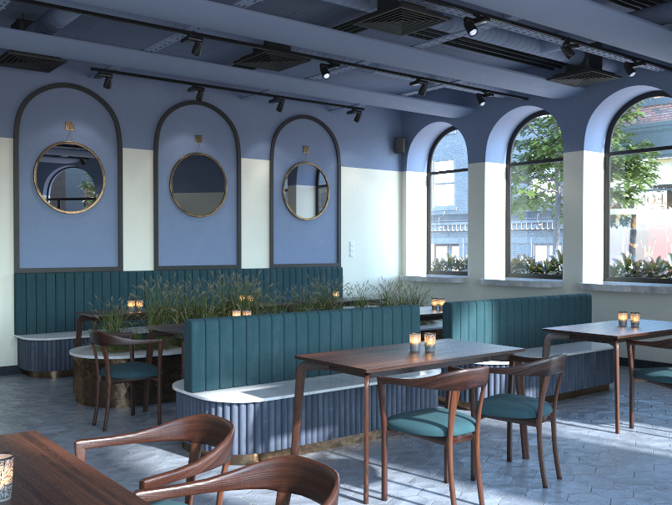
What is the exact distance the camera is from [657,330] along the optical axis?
6.25 metres

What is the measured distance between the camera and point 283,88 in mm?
9057

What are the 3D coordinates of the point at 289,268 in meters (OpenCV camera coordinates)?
(-0.67, 0.23, 10.66)

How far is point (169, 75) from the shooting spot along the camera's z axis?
31.2ft

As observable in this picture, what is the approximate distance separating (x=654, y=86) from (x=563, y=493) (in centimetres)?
609

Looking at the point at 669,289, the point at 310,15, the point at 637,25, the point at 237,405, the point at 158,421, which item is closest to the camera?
the point at 237,405

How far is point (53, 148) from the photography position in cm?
857

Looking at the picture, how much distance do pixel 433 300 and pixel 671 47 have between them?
3479mm

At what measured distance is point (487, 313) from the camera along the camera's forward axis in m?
6.93

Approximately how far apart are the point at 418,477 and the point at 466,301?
8.05 ft

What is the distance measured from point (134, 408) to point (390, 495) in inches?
113

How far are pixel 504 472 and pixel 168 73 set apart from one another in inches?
222

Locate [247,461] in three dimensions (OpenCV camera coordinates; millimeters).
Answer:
(-590, 1385, 4878)

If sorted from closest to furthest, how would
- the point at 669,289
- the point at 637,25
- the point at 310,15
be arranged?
the point at 637,25, the point at 310,15, the point at 669,289

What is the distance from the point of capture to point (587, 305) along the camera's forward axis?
796cm

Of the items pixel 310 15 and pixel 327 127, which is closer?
pixel 310 15

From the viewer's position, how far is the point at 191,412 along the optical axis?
16.6 ft

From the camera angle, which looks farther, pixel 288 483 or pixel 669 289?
pixel 669 289

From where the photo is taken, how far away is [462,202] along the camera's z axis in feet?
38.7

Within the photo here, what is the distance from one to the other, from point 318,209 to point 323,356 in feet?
21.4

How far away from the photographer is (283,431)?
498cm

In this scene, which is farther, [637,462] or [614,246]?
[614,246]

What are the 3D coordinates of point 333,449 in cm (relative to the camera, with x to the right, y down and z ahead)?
(-2, 141, 527)
